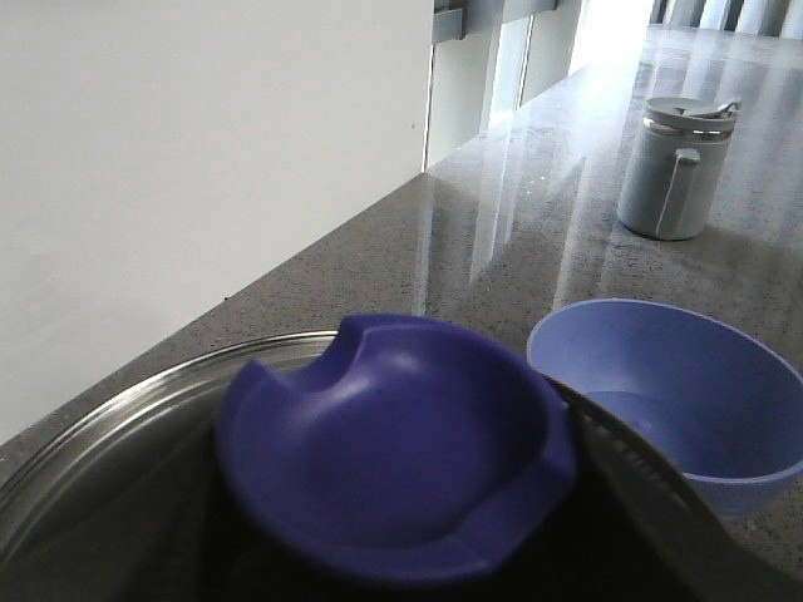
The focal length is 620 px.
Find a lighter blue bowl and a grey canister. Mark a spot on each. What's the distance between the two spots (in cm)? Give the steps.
Lighter blue bowl: at (704, 391), depth ≈ 37.9 cm
Grey canister: at (675, 163), depth ≈ 57.0 cm
Offset in the image plane ≈ 18.5 cm
Depth offset = 57.0 - 37.9 = 19.1 cm
Total distance = √(offset in the image plane² + depth offset²) = √(18.5² + 19.1²) = 26.6 cm
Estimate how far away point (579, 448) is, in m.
0.091
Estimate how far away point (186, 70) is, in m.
0.380
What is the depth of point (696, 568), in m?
0.065
